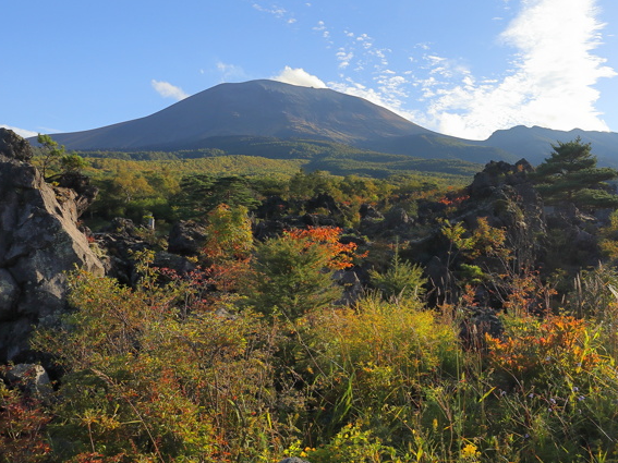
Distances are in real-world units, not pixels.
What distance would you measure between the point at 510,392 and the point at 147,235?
18.4 m

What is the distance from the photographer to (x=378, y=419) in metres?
3.24

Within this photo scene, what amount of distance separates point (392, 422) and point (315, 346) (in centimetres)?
111

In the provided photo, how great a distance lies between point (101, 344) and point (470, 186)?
839 inches

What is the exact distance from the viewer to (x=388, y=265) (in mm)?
12456

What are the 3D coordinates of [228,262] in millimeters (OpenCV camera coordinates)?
(-2143, 901, 14037)

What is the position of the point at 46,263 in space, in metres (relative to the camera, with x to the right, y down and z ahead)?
(-4.94, 0.66, 10.16)

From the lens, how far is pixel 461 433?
2.99 m

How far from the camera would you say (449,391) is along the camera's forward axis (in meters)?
3.54

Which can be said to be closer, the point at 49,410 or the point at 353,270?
the point at 49,410

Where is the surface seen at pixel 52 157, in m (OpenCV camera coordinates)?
(-8.87, -2.49, 19.06)

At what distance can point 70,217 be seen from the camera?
11985 mm

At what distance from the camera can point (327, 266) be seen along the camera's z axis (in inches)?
453

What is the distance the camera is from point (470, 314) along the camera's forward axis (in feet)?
18.3

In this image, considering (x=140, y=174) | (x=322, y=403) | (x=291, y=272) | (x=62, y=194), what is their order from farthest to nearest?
(x=140, y=174) → (x=62, y=194) → (x=291, y=272) → (x=322, y=403)

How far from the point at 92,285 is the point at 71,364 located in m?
1.31

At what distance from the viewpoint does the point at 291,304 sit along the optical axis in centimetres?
656

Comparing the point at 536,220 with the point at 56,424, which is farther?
the point at 536,220

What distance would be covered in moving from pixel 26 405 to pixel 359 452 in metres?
2.12

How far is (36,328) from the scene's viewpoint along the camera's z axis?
5.32 meters

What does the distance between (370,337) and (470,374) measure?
0.90 meters

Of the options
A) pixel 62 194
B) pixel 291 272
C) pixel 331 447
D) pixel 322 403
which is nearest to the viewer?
pixel 331 447

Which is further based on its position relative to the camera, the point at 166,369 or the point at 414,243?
the point at 414,243
